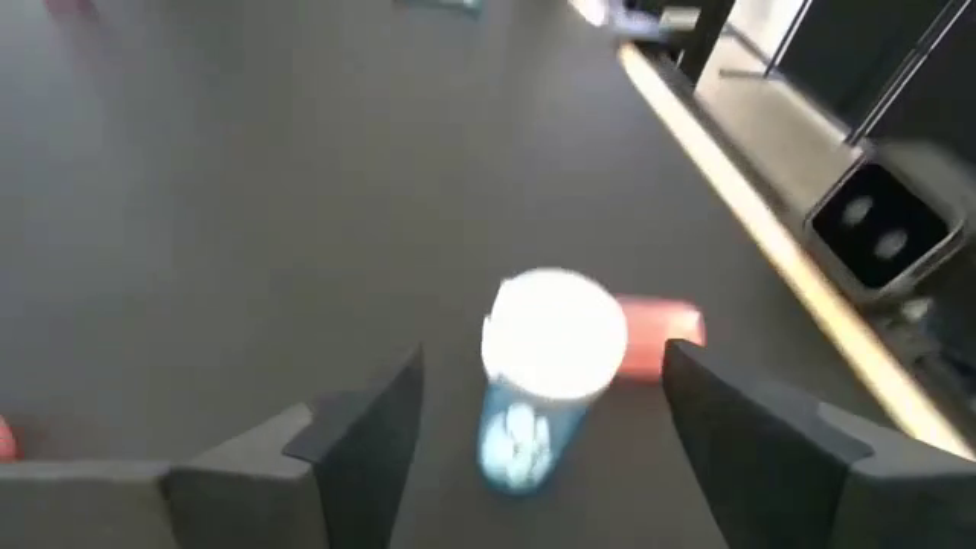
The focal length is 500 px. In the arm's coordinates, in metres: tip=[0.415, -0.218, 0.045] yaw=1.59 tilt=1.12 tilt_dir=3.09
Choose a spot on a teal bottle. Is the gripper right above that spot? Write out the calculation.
Teal bottle: pixel (543, 374)
Going straight down, the gripper lands at: (537, 365)
Offset right in the picture ~ 0.000 m
Offset up in the picture ~ -0.006 m
Picture right, in the arm's axes = (cos(yaw), sin(yaw)) = (cos(1.59), sin(1.59)) = (-0.019, 1.000)
Picture up, in the arm's axes = (-sin(yaw), cos(yaw)) = (-1.000, -0.019)
Move = offset right * picture right + offset up * picture up = 0.000 * (-0.019, 1.000) + (-0.006) * (-1.000, -0.019) = (0.006, 0.000) m
Target = tip + move = (0.415, -0.218) + (0.006, 0.000) = (0.421, -0.218) m
Length of the move = sqrt(0.006**2 + 0.000**2) = 0.006 m
Lined up (within 0.02 m)? 0.006 < 0.02, so yes
